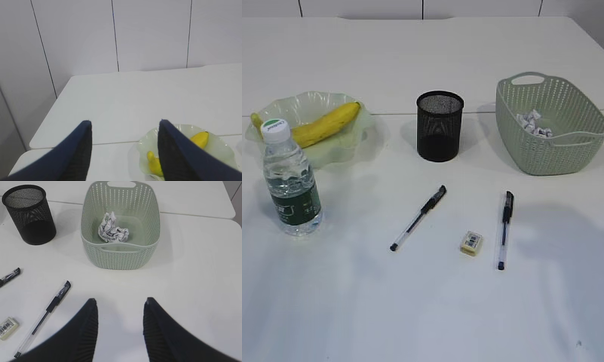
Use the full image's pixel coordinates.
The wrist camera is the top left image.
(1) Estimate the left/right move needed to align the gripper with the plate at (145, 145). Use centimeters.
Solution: 5.9 centimeters to the right.
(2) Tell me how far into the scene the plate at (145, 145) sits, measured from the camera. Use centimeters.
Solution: Roughly 48.5 centimeters.
